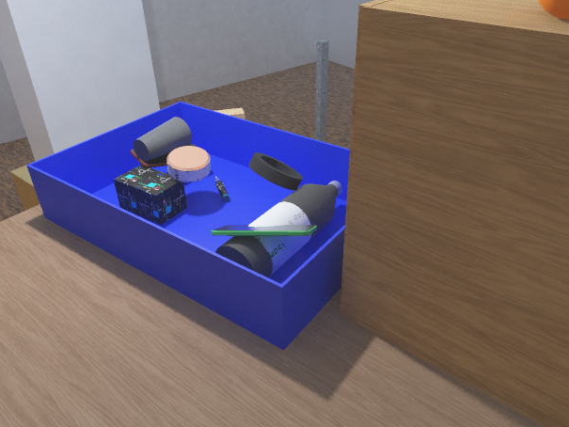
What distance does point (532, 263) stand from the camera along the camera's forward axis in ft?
1.665

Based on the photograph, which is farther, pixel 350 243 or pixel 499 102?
pixel 350 243

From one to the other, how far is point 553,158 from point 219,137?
2.732 ft

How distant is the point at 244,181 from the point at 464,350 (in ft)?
2.042

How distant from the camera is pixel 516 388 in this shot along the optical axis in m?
0.593

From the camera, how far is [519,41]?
424 mm

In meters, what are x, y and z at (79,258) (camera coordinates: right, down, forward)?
(-0.370, 0.081, 0.882)

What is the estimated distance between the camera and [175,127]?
1033 millimetres

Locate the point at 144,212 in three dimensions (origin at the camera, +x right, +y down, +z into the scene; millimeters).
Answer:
(-279, -3, 971)

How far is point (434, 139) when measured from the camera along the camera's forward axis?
1.703 ft

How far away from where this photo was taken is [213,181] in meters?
1.099

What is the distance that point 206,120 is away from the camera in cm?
116.5

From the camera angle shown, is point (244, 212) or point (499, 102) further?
point (244, 212)

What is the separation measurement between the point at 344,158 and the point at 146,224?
1.364ft

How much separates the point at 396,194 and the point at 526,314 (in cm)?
19.6

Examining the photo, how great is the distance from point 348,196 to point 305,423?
29.1 centimetres

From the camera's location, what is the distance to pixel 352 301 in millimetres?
722

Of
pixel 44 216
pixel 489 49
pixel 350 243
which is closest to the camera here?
pixel 489 49

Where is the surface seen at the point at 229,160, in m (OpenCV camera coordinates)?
(-0.135, -0.129, 1.183)

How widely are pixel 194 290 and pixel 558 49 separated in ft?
1.900

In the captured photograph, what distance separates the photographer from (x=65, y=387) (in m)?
0.651

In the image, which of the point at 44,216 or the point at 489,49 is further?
the point at 44,216

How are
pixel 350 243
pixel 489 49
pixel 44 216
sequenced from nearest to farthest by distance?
pixel 489 49
pixel 350 243
pixel 44 216
